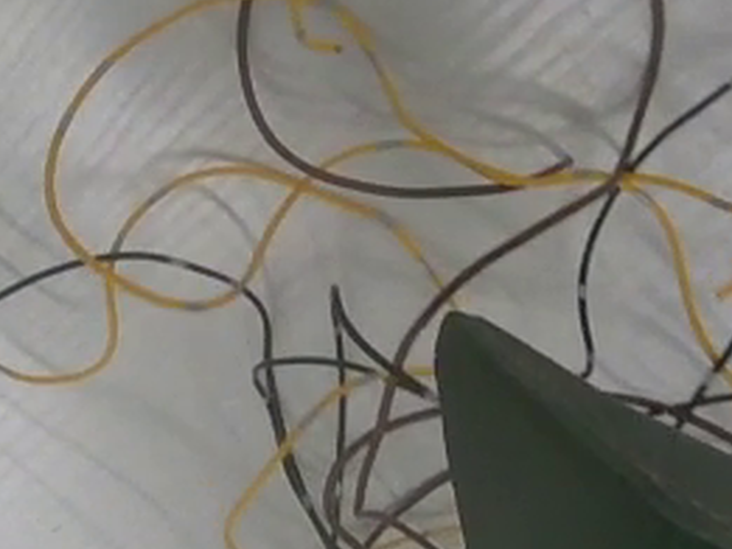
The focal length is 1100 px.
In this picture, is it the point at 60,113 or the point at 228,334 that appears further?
the point at 228,334

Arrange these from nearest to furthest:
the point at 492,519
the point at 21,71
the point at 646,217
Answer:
the point at 492,519 < the point at 21,71 < the point at 646,217

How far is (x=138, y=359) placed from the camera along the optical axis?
22.9 cm

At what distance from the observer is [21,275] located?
217mm

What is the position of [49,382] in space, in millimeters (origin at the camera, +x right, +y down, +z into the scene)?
(-69, 23, 230)

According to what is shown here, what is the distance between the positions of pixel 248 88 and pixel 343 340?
0.058 m

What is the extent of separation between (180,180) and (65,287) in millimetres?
35

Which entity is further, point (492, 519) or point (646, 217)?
point (646, 217)

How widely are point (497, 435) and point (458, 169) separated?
0.091 meters

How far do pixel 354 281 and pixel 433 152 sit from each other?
31 millimetres

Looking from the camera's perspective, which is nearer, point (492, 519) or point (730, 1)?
point (492, 519)

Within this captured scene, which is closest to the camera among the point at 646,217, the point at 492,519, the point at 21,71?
the point at 492,519

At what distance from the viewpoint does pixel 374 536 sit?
25.5 cm

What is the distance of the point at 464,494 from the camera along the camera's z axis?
14.4cm

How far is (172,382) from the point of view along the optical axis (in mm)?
232

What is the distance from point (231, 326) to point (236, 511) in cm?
5.0

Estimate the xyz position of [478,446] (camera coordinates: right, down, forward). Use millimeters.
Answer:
(13, 21, 137)

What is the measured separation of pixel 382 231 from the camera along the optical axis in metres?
0.217

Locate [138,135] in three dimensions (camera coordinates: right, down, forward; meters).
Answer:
(-0.044, -0.027, 0.204)

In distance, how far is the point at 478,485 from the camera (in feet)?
0.450

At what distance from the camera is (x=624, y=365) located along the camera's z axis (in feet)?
0.771

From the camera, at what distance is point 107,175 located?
20.8cm
